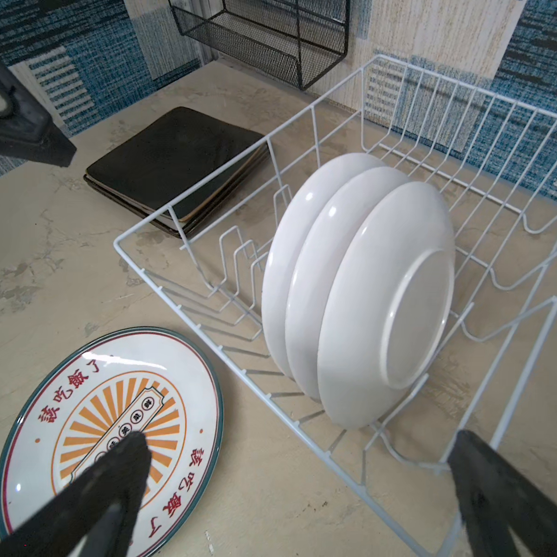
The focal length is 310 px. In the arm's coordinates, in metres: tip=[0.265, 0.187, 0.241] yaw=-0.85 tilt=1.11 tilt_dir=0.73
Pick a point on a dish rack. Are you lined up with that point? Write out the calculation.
Dish rack: pixel (508, 281)
Where the gripper would land if lowered straight down: (305, 500)
Offset right in the image ≈ 0.256 m
Offset up in the image ≈ 0.208 m
Image right, in the arm's axes = (cos(yaw), sin(yaw)) = (cos(-0.85), sin(-0.85)) = (0.660, -0.751)
Image up, in the arm's axes = (-sin(yaw), cos(yaw)) = (0.751, 0.660)
Move = offset right × image right + offset up × image up = 0.256 × (0.660, -0.751) + 0.208 × (0.751, 0.660) = (0.325, -0.055) m
Goal = tip + move = (0.265, 0.187) + (0.325, -0.055) = (0.590, 0.132) m
Distance to move = √(0.325² + (-0.055)²) = 0.330 m
Lined up (within 0.02 m)? 0.330 ≥ 0.02, so no
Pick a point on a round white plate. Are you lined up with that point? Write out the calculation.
Round white plate: pixel (140, 381)
Where the gripper would land if lowered straight down: (305, 500)
Offset right in the image ≈ -0.171 m
Offset up in the image ≈ 0.099 m
Image right, in the arm's axes = (cos(yaw), sin(yaw)) = (cos(-0.85), sin(-0.85)) = (0.660, -0.751)
Image up, in the arm's axes = (-sin(yaw), cos(yaw)) = (0.751, 0.660)
Move = offset right × image right + offset up × image up = -0.171 × (0.660, -0.751) + 0.099 × (0.751, 0.660) = (-0.039, 0.194) m
Goal = tip + move = (0.265, 0.187) + (-0.039, 0.194) = (0.226, 0.381) m
Distance to move = √((-0.039)² + 0.194²) = 0.198 m
Lined up (within 0.02 m)? 0.198 ≥ 0.02, so no
